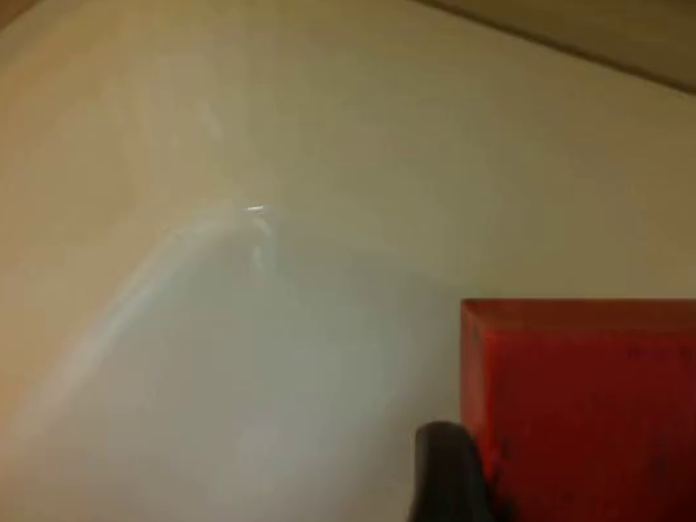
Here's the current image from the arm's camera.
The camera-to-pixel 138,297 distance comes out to 0.323 m.
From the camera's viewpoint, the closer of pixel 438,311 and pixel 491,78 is pixel 491,78.
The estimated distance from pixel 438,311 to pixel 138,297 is 0.124 m.
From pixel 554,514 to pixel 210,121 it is 0.239 m.
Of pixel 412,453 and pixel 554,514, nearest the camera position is pixel 554,514.
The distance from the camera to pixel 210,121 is 0.308 m.
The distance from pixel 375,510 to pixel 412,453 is 0.026 m.
